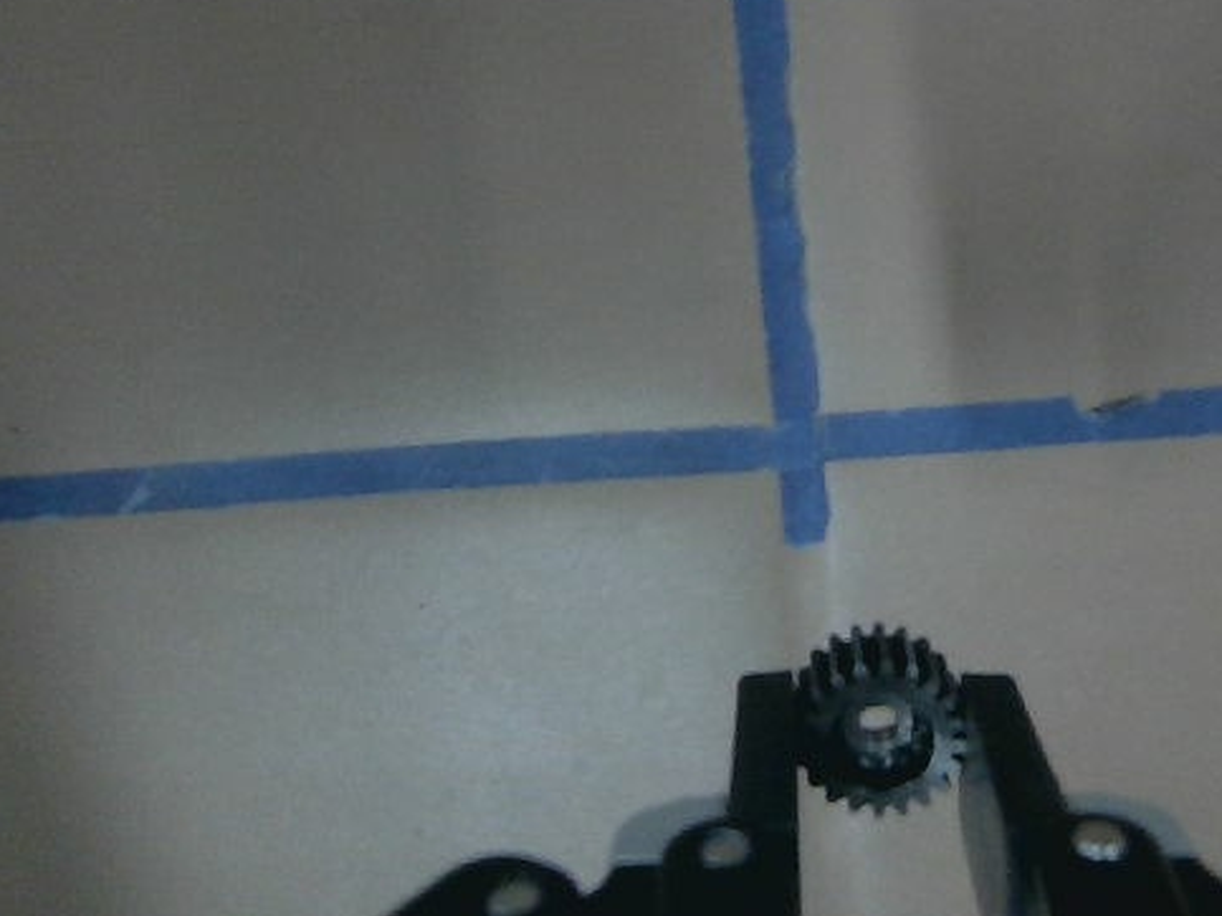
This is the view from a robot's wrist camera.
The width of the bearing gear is 2.0 centimetres.
